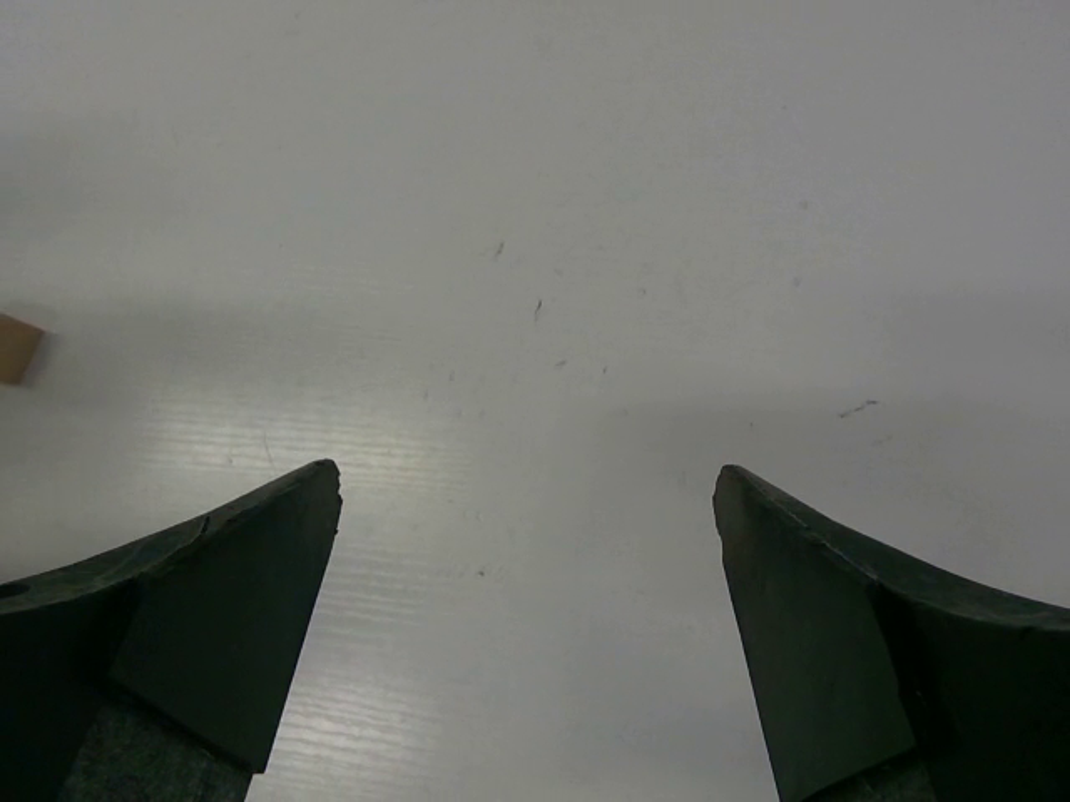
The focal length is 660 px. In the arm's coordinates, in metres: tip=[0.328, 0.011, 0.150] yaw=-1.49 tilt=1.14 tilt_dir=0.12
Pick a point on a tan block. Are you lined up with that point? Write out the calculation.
Tan block: at (19, 350)
Spot straight below the gripper: (566, 522)
Error right in the image: about -0.264 m
Error up in the image: about 0.082 m
Image right, in the arm's axes = (cos(yaw), sin(yaw)) = (cos(-1.49), sin(-1.49)) = (0.081, -0.997)
Image up, in the arm's axes = (-sin(yaw), cos(yaw)) = (0.997, 0.081)
Move = error right * image right + error up * image up = -0.264 * (0.081, -0.997) + 0.082 * (0.997, 0.081) = (0.060, 0.270) m
Target = tip + move = (0.328, 0.011) + (0.060, 0.270) = (0.388, 0.281) m
Distance to move = sqrt(0.060^2 + 0.270^2) = 0.277 m
Lined up (within 0.02 m)? 0.277 >= 0.02, so no
